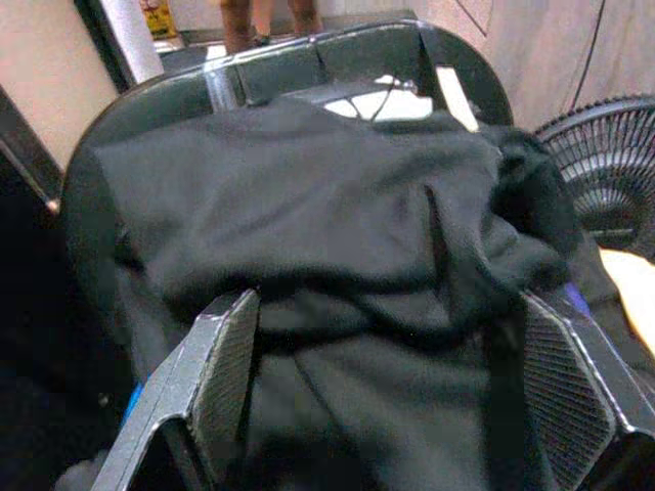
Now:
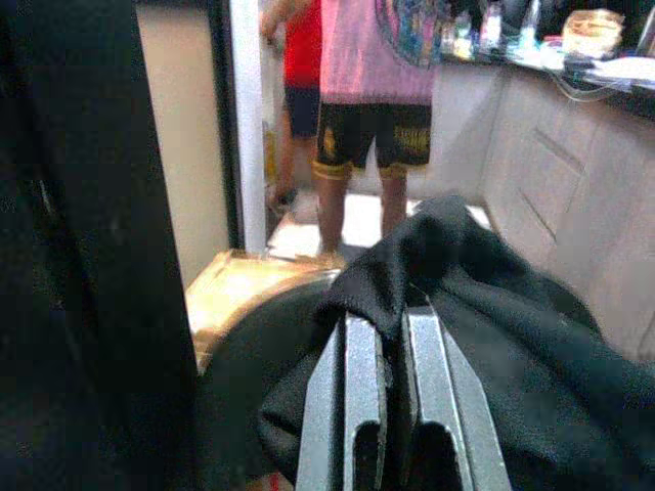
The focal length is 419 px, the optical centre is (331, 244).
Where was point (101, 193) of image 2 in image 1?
out of view
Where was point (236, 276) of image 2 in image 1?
hidden
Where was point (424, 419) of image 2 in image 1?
moved
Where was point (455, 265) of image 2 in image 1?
moved
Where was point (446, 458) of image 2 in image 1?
on the gripper
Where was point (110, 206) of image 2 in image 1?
out of view
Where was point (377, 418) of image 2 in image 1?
moved
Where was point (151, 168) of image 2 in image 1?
out of view
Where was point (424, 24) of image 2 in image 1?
out of view
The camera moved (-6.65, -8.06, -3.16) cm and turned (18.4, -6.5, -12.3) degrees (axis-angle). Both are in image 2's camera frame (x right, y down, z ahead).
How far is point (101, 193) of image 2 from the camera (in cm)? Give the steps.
Match in image 1: out of view, so can't triangulate
Depth by eye: about 22.6 cm
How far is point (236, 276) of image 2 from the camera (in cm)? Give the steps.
Match in image 1: hidden, so can't triangulate
Depth by eye: about 88.4 cm
